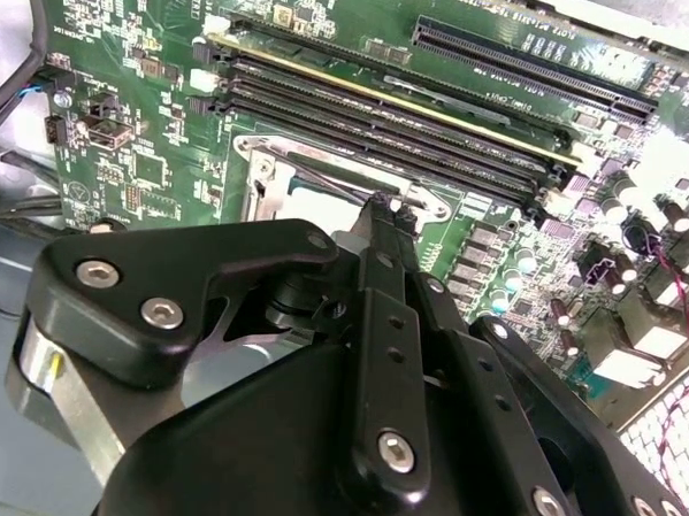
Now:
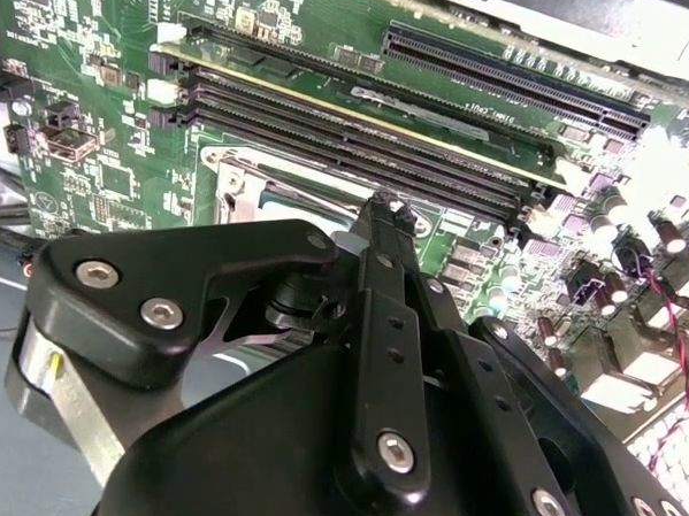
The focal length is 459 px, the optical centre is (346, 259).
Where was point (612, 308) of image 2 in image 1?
[622, 287]
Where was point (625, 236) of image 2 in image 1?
[633, 218]
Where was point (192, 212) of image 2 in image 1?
[221, 199]
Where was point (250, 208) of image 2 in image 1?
[278, 195]
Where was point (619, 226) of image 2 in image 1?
[629, 208]
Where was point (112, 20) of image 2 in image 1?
[156, 15]
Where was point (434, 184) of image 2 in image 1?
[455, 169]
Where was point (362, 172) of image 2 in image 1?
[388, 158]
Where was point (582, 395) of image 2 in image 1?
[595, 372]
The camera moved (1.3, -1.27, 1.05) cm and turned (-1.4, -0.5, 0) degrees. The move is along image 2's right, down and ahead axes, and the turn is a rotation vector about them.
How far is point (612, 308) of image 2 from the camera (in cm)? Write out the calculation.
In image 1: (622, 287)
Lens distortion: small
Without the rotation = (622, 287) rotated by (1.4, 0.5, 0) degrees = (627, 276)
Parallax in y = 276 - 308 = -32 px
Pixels from centre = 276 - 259 = 17 px
Depth = (focal length * move down - pixels from centre * move ahead) / parallax = (459 * (-1.27) - 17 * 1.05) / (-32) = (-582.93 - 17.85) / (-32) = -600.78 / (-32) = 18.8 cm
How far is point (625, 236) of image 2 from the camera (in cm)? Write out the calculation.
In image 1: (633, 218)
Lens distortion: small
Without the rotation = (633, 218) rotated by (1.4, 0.5, 0) degrees = (639, 206)
Parallax in y = 206 - 236 = -30 px
Pixels from centre = 206 - 259 = -53 px
Depth = (focal length * move down - pixels from centre * move ahead) / parallax = (459 * (-1.27) - (-53) * 1.05) / (-30) = (-582.93 - (-55.65)) / (-30) = -527.28 / (-30) = 17.6 cm
